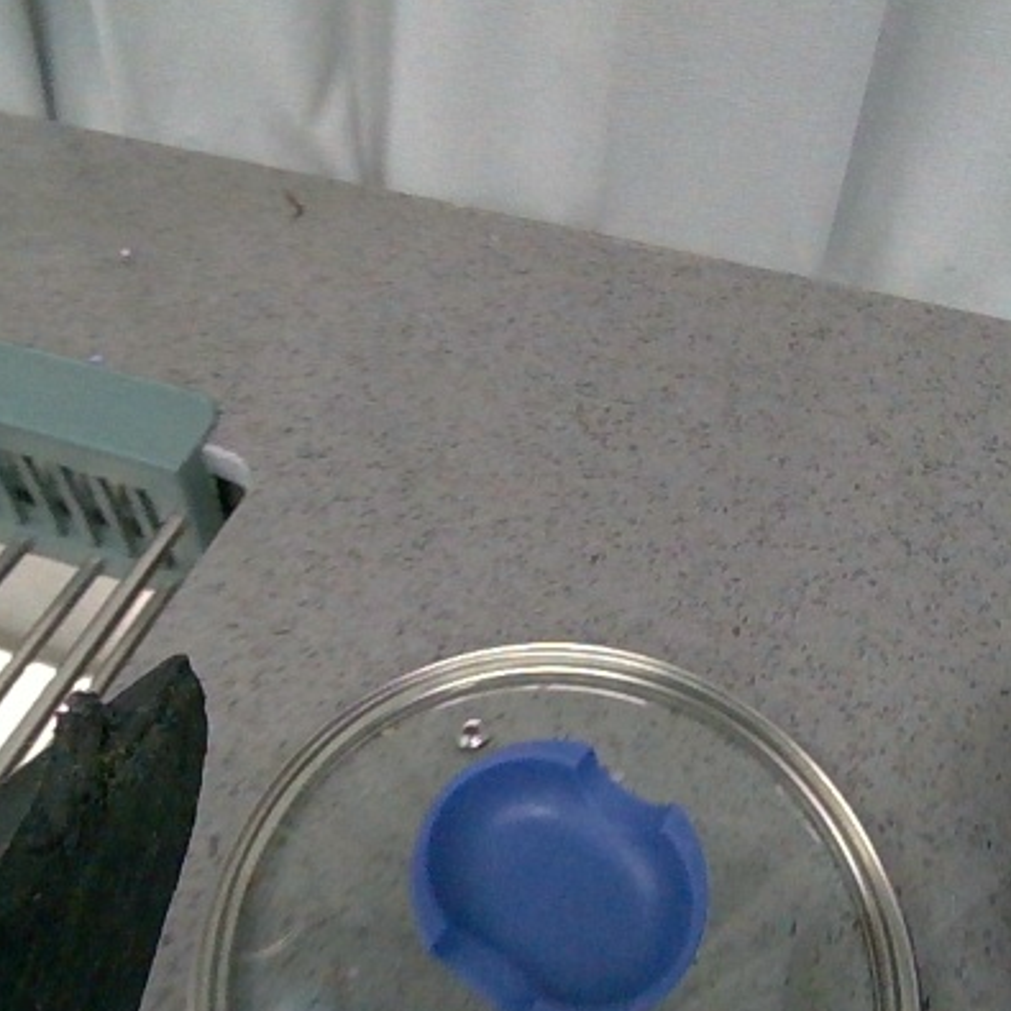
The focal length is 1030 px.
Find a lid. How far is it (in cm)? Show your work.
Location: (323, 1002)
Edges: (226, 877), (884, 877)
Apparent size = 884 - 226 = 658 px
Real size ≈ 16.5 cm
Depth = focal length * real size / apparent size = 1030 * 16.5 / 658 = 25.8 cm
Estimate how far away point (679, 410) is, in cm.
38.3
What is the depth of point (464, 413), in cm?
38.0
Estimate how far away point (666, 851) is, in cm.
21.0
